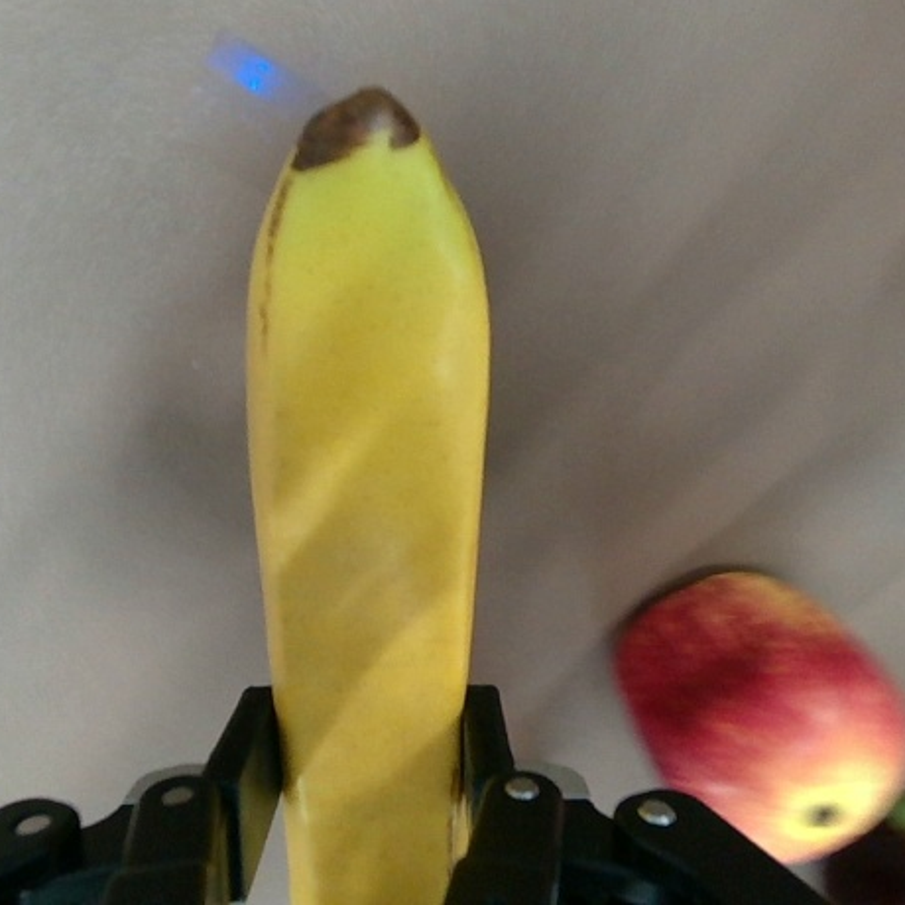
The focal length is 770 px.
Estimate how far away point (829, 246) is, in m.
0.188
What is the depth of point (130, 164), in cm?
15.5
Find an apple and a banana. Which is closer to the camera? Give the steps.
Apple: pixel (764, 709), depth: about 18.5 cm
Banana: pixel (366, 303), depth: about 11.1 cm
Compare the depths: 11.1 < 18.5
Closer to the camera: banana
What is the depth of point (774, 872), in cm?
9.5
